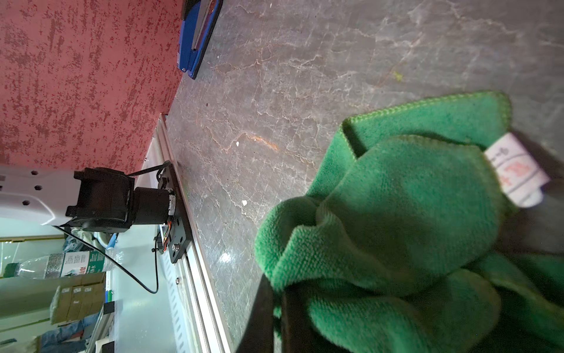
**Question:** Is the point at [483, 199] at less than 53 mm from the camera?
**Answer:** Nope.

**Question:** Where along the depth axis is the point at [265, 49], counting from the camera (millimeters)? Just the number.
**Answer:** 265

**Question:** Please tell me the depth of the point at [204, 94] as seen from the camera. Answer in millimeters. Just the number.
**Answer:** 382

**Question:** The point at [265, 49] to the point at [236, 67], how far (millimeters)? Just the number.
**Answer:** 69

